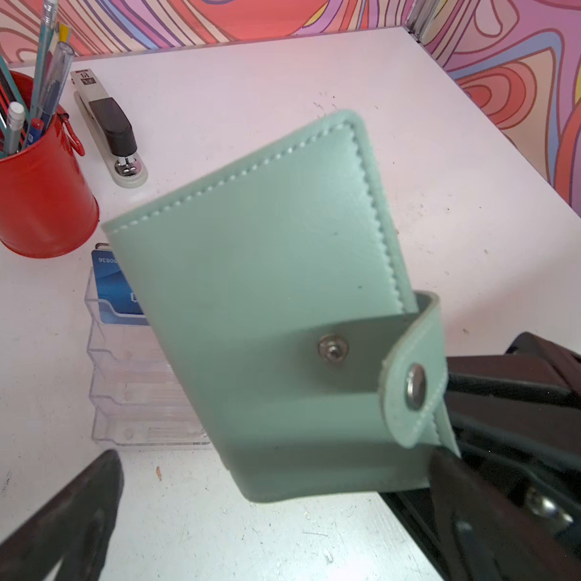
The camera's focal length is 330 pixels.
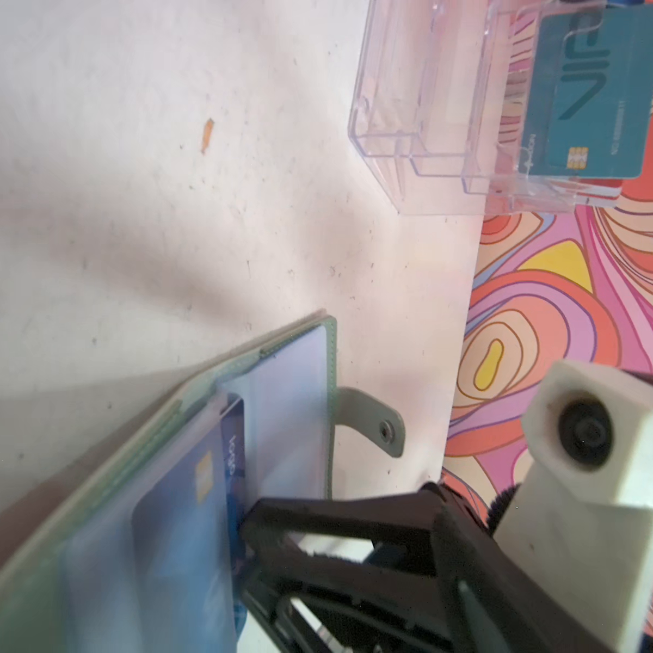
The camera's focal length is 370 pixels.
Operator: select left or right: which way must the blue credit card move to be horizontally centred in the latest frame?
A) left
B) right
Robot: A
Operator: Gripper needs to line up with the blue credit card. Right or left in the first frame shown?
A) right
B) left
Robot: B
